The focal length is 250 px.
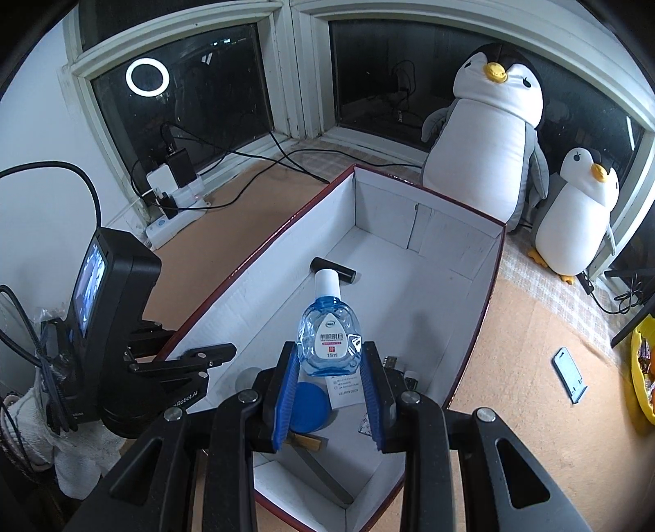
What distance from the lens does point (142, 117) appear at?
0.946 feet

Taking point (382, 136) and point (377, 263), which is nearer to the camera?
point (377, 263)

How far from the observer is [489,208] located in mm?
298

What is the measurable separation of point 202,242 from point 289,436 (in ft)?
1.041

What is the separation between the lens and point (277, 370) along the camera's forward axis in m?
0.094

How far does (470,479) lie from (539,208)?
42.5 cm

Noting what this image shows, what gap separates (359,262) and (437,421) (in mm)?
268

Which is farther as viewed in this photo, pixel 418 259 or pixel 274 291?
pixel 418 259

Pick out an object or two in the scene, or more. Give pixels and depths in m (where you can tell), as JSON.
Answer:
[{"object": "dark red box", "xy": [482, 303], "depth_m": 0.174}, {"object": "yellow fruit bowl", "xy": [641, 377]}, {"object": "blue phone stand", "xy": [569, 375]}, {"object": "clear blue eye-drop bottle", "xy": [330, 336]}]

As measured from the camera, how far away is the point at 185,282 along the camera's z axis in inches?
12.72

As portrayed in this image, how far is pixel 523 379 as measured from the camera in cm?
21.4

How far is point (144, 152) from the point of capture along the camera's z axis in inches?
12.19

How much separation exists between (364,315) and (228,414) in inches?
8.83

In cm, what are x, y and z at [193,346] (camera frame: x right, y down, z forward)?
(-11.5, 5.3, 18.8)

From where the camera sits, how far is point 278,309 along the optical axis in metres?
0.288

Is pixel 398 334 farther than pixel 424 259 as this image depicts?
No

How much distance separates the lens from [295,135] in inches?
21.68

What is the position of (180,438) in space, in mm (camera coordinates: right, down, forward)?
(-44, 46, 55)
